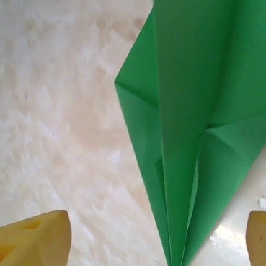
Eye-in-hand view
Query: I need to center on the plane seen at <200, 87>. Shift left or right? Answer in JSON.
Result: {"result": "right"}
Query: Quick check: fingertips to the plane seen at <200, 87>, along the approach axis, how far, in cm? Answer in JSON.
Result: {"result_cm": 7.4}
